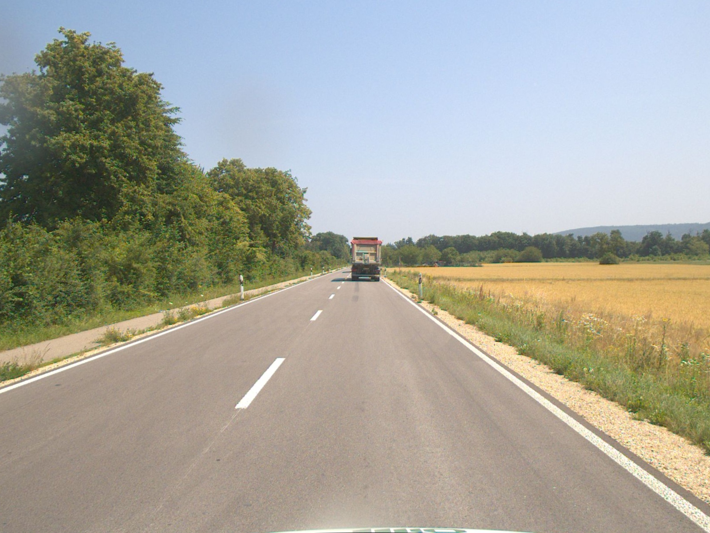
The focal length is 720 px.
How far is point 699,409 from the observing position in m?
7.78

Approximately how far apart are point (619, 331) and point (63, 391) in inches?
417

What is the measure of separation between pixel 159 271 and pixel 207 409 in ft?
86.7

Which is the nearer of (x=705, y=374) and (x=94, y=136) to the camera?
(x=705, y=374)

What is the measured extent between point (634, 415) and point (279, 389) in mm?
4109

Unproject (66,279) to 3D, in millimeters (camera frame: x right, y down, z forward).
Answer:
(-9081, 399, 22781)

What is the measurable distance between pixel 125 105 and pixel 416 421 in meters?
31.5

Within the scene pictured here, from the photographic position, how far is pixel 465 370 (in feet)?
34.6

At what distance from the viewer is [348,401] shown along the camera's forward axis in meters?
8.11

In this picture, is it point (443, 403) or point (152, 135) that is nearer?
point (443, 403)

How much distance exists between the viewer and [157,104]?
40651mm

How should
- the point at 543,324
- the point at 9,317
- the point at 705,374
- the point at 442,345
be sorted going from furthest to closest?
the point at 9,317 > the point at 543,324 > the point at 442,345 > the point at 705,374

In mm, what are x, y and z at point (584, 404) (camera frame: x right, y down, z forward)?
(2666, 1527, 8259)

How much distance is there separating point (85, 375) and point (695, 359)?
8927 mm

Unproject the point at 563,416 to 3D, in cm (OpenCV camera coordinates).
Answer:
(216, 148, 737)

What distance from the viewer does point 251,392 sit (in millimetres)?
8600

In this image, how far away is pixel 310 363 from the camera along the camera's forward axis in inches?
444

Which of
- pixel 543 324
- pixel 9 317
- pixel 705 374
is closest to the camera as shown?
pixel 705 374

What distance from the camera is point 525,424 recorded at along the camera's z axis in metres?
7.03

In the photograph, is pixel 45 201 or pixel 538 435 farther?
pixel 45 201

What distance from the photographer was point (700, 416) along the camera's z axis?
7282 mm

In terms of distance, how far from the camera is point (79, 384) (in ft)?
32.1

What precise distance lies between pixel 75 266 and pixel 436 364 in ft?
52.1
